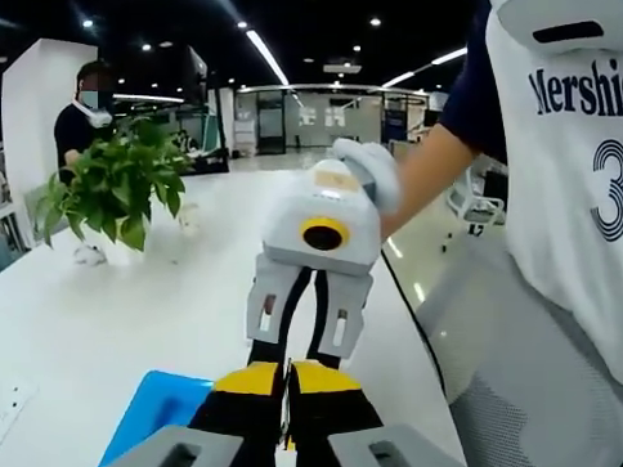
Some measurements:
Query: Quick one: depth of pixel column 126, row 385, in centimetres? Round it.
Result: 26
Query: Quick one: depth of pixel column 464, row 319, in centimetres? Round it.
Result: 33
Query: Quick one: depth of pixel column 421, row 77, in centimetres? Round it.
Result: 489
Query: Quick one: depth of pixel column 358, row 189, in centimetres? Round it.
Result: 16
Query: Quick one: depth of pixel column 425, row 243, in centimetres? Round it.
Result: 248
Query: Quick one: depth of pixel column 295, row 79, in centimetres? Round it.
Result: 518
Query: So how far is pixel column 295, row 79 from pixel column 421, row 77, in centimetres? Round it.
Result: 278
